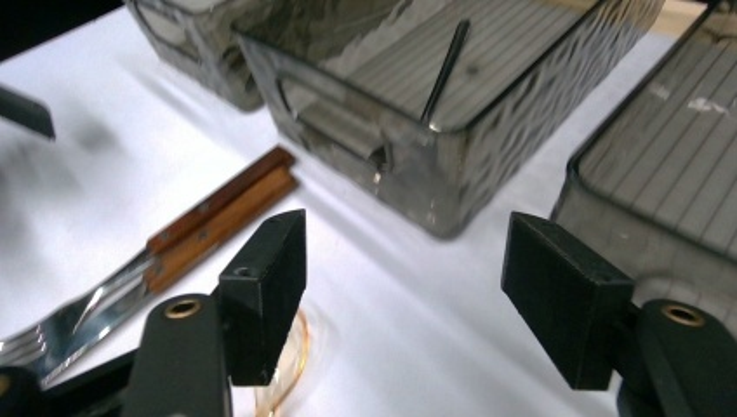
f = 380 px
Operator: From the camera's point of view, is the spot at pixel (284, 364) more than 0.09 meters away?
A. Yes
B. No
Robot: A
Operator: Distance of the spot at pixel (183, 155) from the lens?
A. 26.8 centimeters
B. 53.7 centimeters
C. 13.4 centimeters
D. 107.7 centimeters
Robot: A
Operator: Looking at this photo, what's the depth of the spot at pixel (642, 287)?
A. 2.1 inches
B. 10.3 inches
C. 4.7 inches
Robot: C
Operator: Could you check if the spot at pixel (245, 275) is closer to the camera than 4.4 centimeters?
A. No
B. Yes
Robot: A
